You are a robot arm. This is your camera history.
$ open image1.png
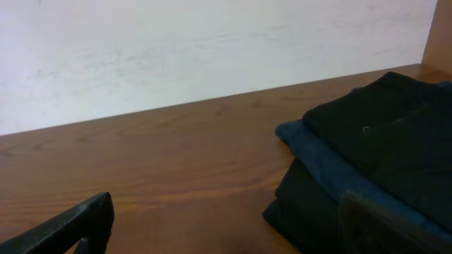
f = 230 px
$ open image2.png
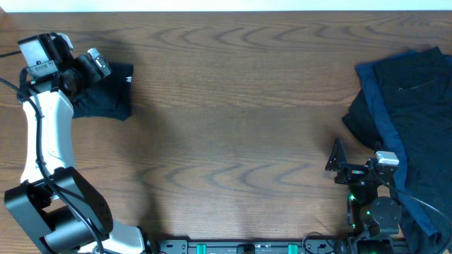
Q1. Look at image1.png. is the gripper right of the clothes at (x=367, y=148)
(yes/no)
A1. No

